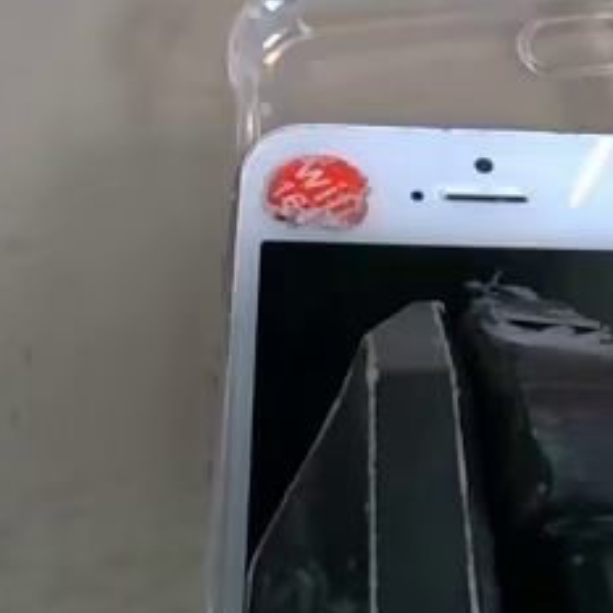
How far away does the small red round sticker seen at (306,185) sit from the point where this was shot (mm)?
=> 123 mm
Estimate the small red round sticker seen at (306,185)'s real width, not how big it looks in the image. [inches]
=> 0.5 in
